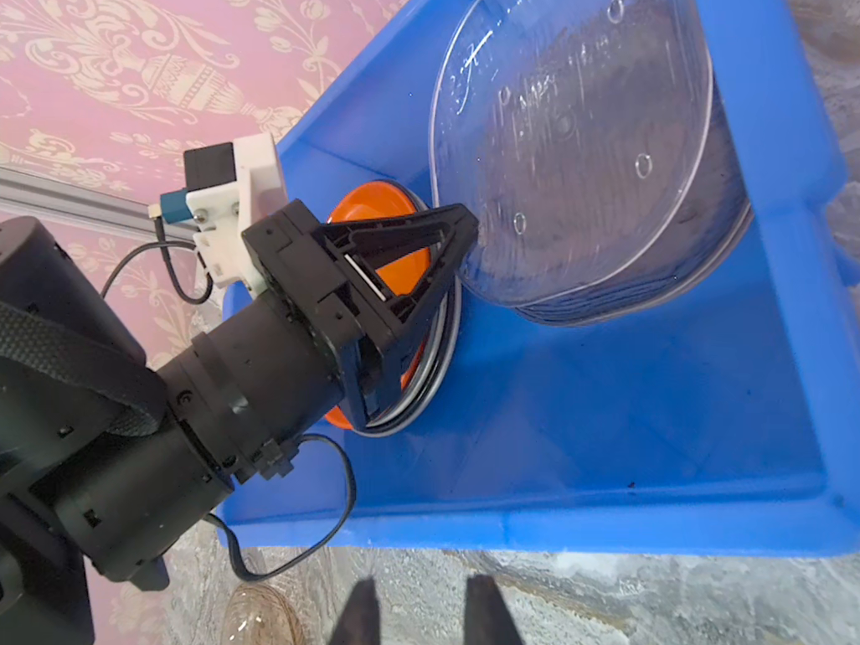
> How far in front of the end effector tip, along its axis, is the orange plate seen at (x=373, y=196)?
28.4cm in the pointing direction.
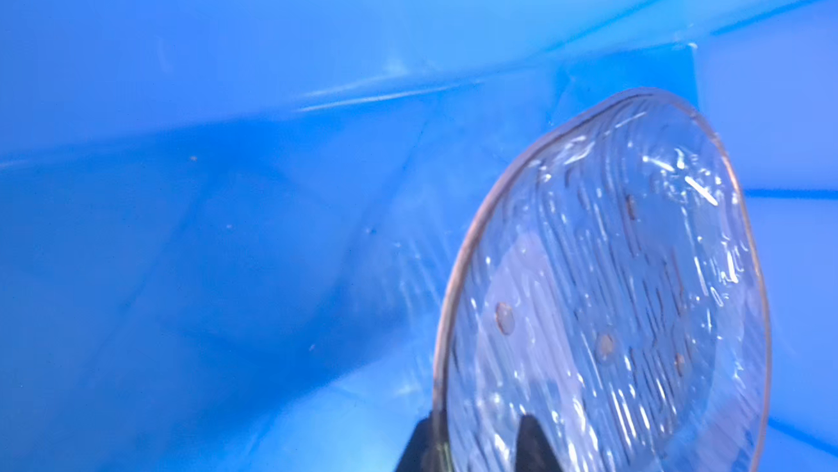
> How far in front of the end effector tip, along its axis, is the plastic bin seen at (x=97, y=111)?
2.3cm in the pointing direction.
